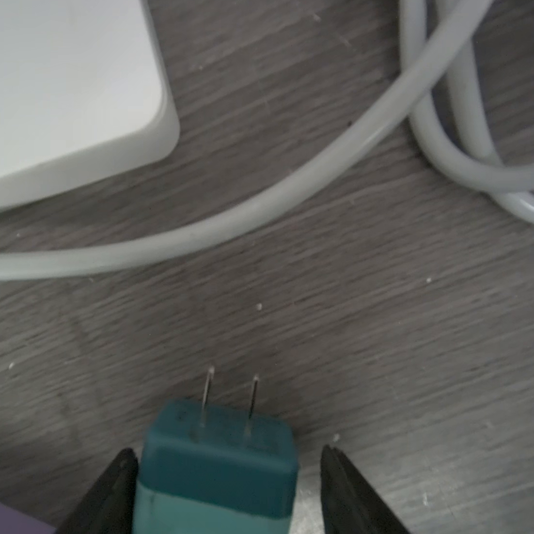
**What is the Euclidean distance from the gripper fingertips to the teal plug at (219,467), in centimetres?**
Approximately 2.0 cm.

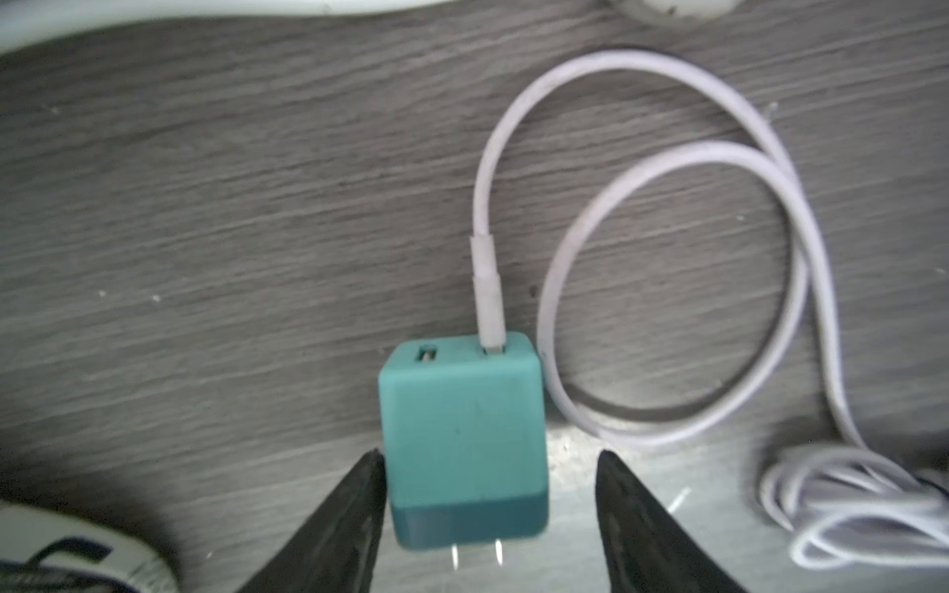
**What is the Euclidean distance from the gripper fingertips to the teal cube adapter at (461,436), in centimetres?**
Approximately 3.0 cm.

